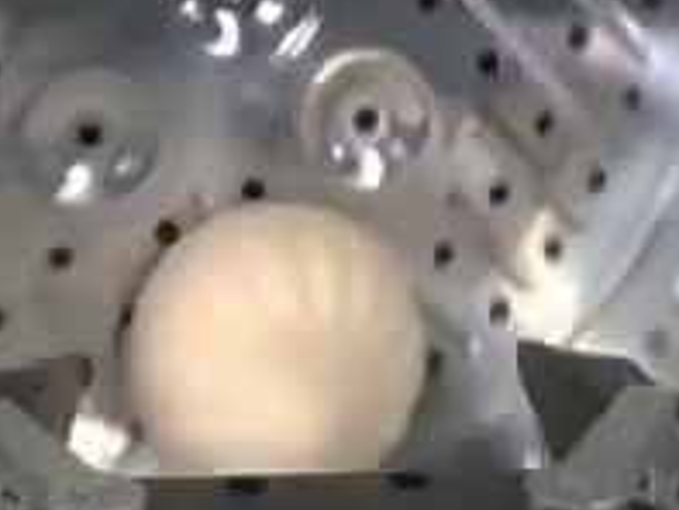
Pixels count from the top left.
Pixel (167,18) has a depth from the camera of 27.4 centimeters.
Of pixel (598,508) and pixel (53,22), the camera is closer to pixel (598,508).
The bun at (270,339) has a depth from the camera of 27.4 centimeters.
